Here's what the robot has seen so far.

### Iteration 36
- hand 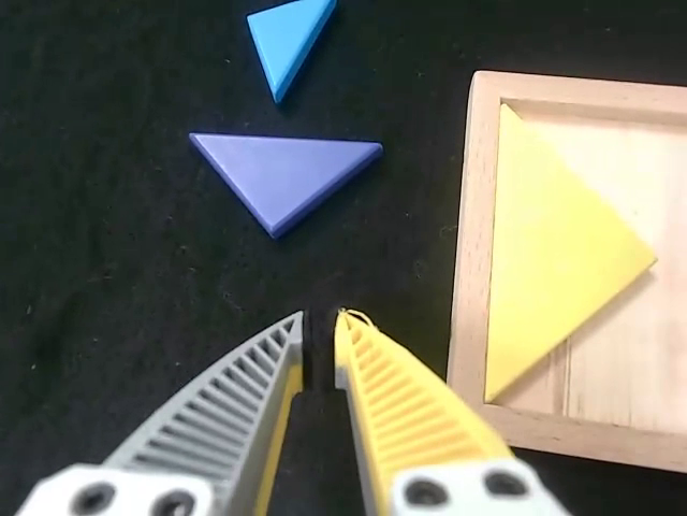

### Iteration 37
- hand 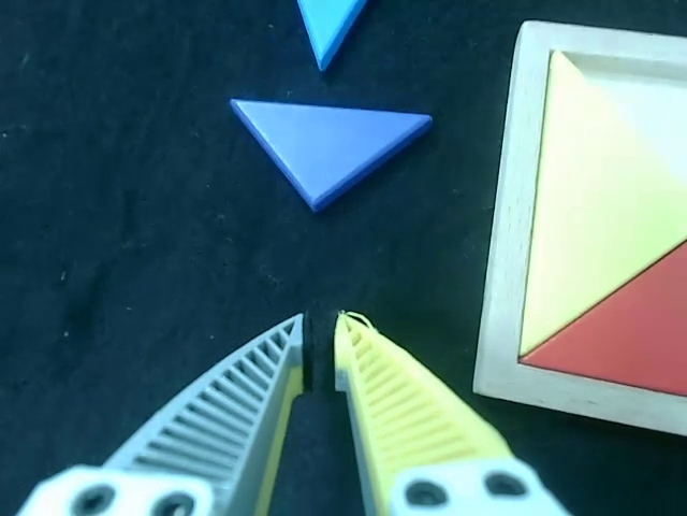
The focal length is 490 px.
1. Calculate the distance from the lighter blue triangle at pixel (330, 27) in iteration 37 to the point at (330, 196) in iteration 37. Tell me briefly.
About 5.9 cm, straight-line.
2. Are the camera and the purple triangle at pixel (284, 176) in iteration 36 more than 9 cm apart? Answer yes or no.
Yes.
